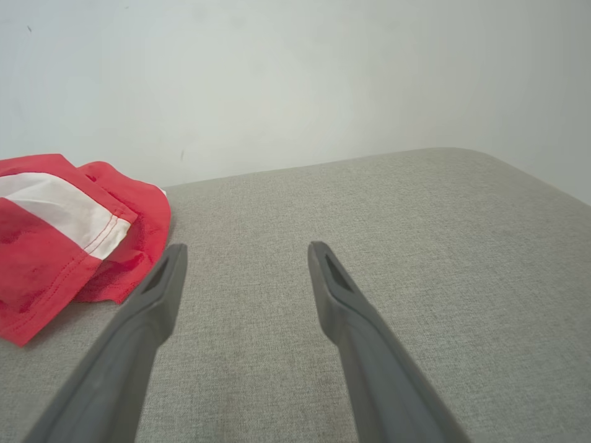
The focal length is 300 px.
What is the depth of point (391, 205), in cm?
30.5
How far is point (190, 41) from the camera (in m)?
0.488
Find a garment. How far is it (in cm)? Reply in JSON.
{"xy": [52, 236], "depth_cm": 21.8}
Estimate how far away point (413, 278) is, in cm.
21.9
